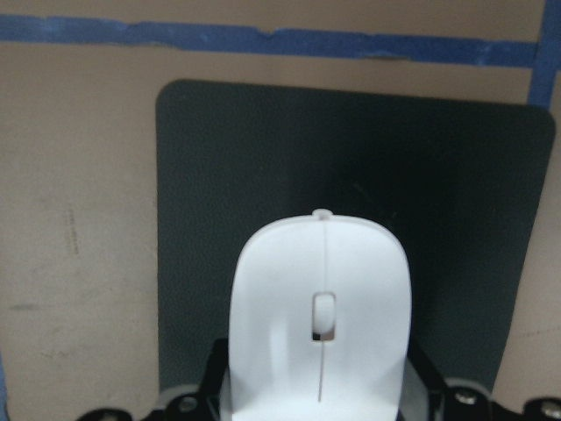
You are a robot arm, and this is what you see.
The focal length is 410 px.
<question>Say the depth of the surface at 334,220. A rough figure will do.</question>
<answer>approximately 0.13m</answer>
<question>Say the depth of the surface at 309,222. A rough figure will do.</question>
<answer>approximately 0.12m</answer>
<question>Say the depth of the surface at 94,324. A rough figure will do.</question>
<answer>approximately 0.19m</answer>
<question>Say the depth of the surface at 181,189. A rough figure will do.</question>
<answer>approximately 0.17m</answer>
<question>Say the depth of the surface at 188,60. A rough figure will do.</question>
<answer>approximately 0.16m</answer>
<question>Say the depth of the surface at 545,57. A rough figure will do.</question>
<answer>approximately 0.16m</answer>
